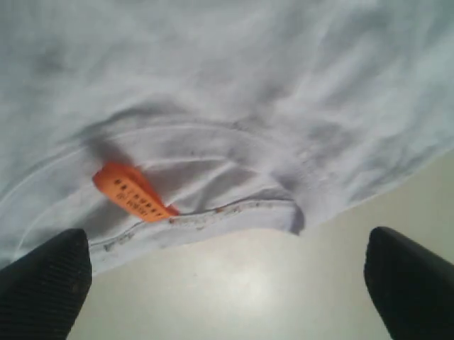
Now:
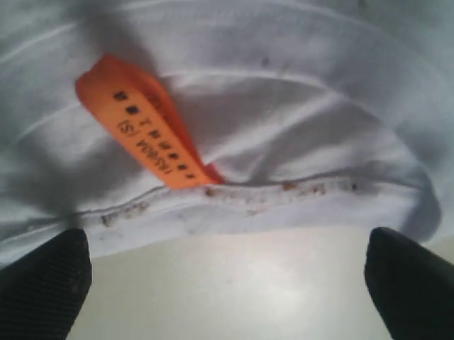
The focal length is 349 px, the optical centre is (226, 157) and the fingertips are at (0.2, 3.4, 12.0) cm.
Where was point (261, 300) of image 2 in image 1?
[219, 284]
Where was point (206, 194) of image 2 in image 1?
[169, 222]
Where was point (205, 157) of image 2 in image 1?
[166, 203]
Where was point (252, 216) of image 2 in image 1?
[199, 230]
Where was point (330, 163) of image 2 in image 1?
[240, 195]
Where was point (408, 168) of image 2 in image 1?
[283, 192]
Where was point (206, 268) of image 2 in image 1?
[177, 268]
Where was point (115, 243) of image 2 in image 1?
[113, 261]
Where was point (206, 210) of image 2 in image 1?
[170, 232]
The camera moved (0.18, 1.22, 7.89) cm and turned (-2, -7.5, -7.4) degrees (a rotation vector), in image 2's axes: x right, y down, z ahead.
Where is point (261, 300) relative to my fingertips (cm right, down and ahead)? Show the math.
Same point in image 1: (219, 284)
Lens distortion: small
Corrected for the turn = (219, 284) rotated by (2, 7.5, 7.4) degrees = (249, 272)
Disparity in y = 272 - 300 = -28 px
Pixels from centre = 272 - 157 = 115 px
Depth = (focal length * move down - pixels from centre * move ahead) / disparity = (349 * 1.22 - 115 * 7.89) / (-28) = (425.78 - 907.35) / (-28) = -481.57 / (-28) = 17.2 cm
Right of the camera = (x - centre x) * depth / focal length = (261 - 226) * 17.2 / 349 = 1.7 cm
Down from the camera = (y - centre y) * depth / focal length = (300 - 157) * 17.2 / 349 = 7.0 cm
From the fingertips = (right, down, depth) - fingertips = (1.7, 7.0, 17.2) - (0.2, 3.4, 12.0) = (1.5, 3.6, 5.2) cm
Is that point where the fingertips would close? no
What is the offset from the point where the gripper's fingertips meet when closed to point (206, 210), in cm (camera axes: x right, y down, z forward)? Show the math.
Same point in image 1: (170, 232)
Lens distortion: too large to triangulate
Depth by eye: about 12.5 cm
Right of the camera = (x - centre x) * depth / focal length = (206 - 226) * 12.5 / 349 = -0.7 cm
Down from the camera = (y - centre y) * depth / focal length = (210 - 157) * 12.5 / 349 = 1.9 cm
From the fingertips = (right, down, depth) - fingertips = (-0.7, 1.9, 12.5) - (0.2, 3.4, 12.0) = (-0.9, -1.5, 0.5) cm
Is that point where the fingertips would close? maybe
